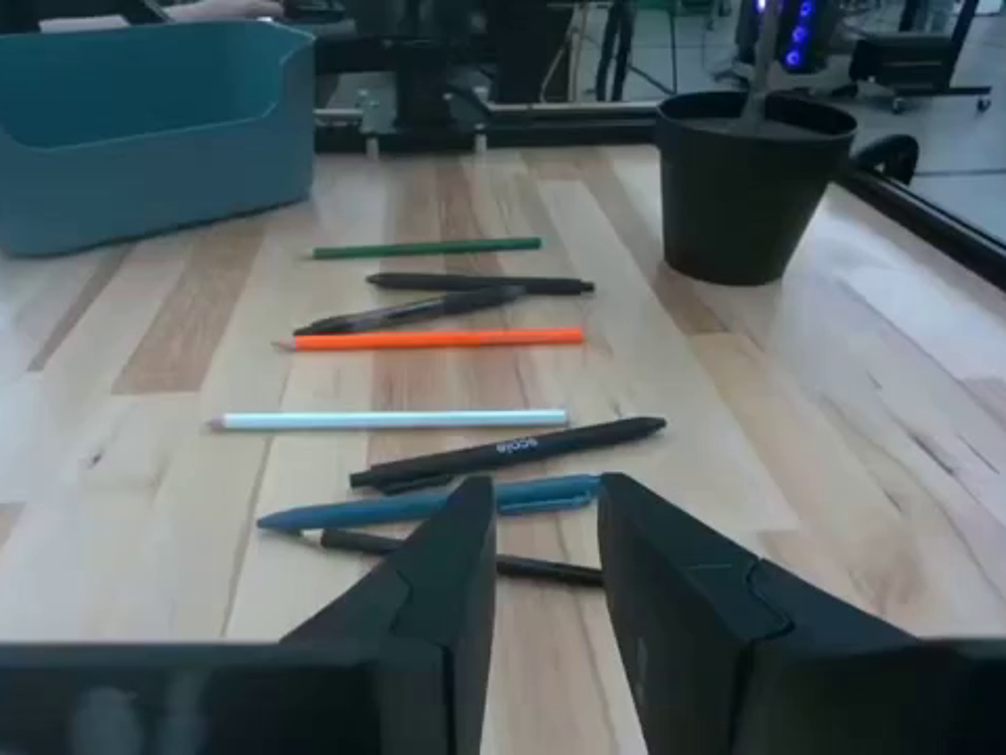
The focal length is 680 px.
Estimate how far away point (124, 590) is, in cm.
24.6
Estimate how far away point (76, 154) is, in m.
0.441
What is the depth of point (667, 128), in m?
0.411
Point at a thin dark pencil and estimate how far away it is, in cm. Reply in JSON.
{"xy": [548, 571], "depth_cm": 25.0}
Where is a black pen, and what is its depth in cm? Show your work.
Pixel: (512, 454)
Opposite edges: (350, 484), (664, 427)
Span in pixels = sqrt((664 - 350)^2 + (484 - 427)^2) = 319 px
Real span: about 14.5 cm
Depth = focal length * real span / span in pixels = 680 * 14.5 / 319 = 30.9 cm
